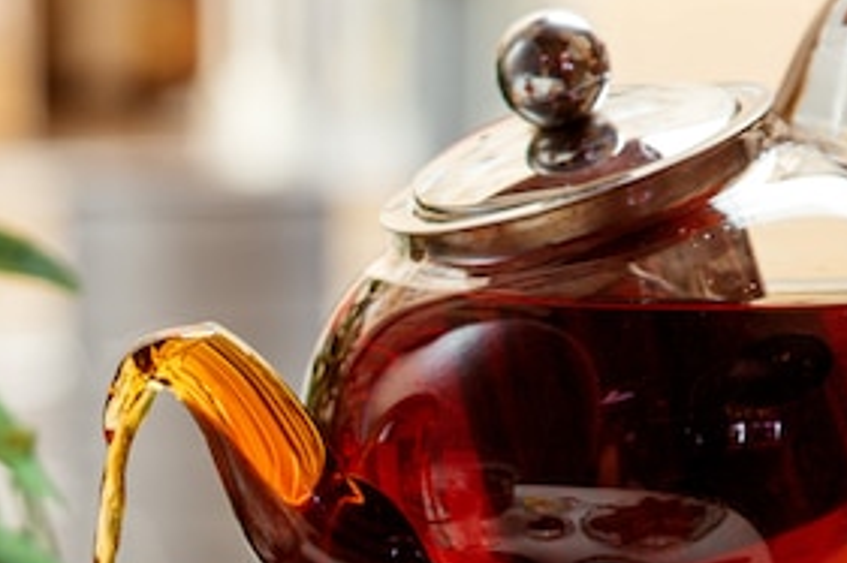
**Question:** What distance separates the teapot lid at (574, 149) from the camera in cm?
**Answer:** Around 103.1 cm

**Question:** How far does the surface at (405, 374) lie from the point of view of this shot in cm?
**Answer:** Around 102.3 cm

**Question:** Depth to the surface at (839, 200), please. In cm, please.
**Answer:** Around 103.0 cm

**Question:** From the camera, how far is the surface at (688, 130) in cm?
**Answer:** Around 103.0 cm

**Question:** How far off is the surface at (664, 395) from whoever took this picture in cm?
**Answer:** Around 100.3 cm

